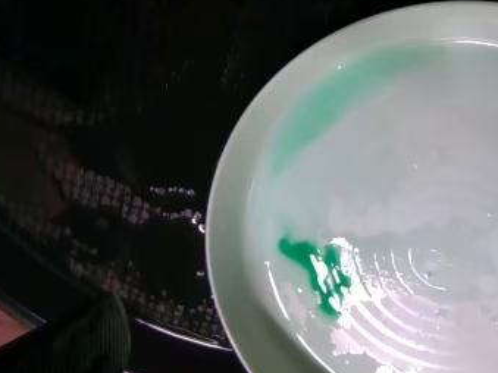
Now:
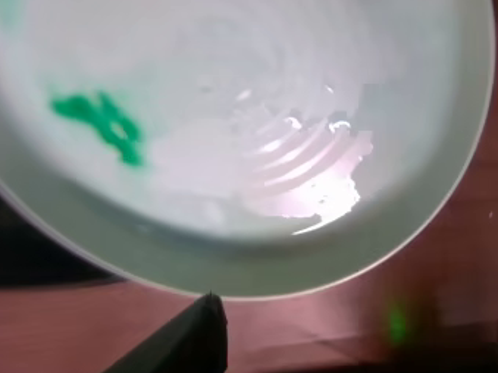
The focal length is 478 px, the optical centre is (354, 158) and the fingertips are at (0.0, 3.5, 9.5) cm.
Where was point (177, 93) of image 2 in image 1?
[399, 268]
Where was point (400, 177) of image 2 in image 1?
out of view
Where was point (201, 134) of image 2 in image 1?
[406, 308]
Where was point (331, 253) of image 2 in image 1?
out of view
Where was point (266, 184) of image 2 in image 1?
[447, 368]
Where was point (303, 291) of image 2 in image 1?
out of view
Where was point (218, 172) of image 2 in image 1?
[405, 345]
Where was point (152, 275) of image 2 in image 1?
out of view
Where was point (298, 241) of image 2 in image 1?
out of view
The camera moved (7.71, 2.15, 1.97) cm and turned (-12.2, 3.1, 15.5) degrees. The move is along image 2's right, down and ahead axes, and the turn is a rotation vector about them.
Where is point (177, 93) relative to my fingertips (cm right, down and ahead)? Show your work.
Match in image 1: (399, 268)
Lens distortion: small
Corrected for the turn = (399, 268) rotated by (12.2, -3.1, -15.5) degrees = (386, 153)
Disparity in x = 386 - 177 = 209 px
Pixels from centre = 386 - 354 = 32 px
Depth = (focal length * move right - pixels from centre * move ahead) / disparity = (478 * 7.71 - 32 * 1.97) / 209 = (3685.38 - 63.04) / 209 = 3622.34 / 209 = 17.3 cm
Right of the camera = (x - centre x) * depth / focal length = (177 - 354) * 17.3 / 478 = -6.4 cm
Down from the camera = (y - centre y) * depth / focal length = (93 - 158) * 17.3 / 478 = -2.4 cm
From the fingertips = (right, down, depth) - fingertips = (-6.4, -2.4, 17.3) - (0.0, 3.5, 9.5) = (-6.4, -5.9, 7.8) cm
Between the fingers? no
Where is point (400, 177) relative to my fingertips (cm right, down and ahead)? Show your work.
Match in image 1: out of view, so can't triangulate
Depth by eye ≈ 18.2 cm
Right of the camera = (x - centre x) * depth / focal length = (400 - 354) * 18.2 / 478 = 1.8 cm
Down from the camera = (y - centre y) * depth / focal length = (177 - 158) * 18.2 / 478 = 0.7 cm
From the fingertips = (right, down, depth) - fingertips = (1.8, 0.7, 18.2) - (0.0, 3.5, 9.5) = (1.8, -2.8, 8.7) cm
Between the fingers? no
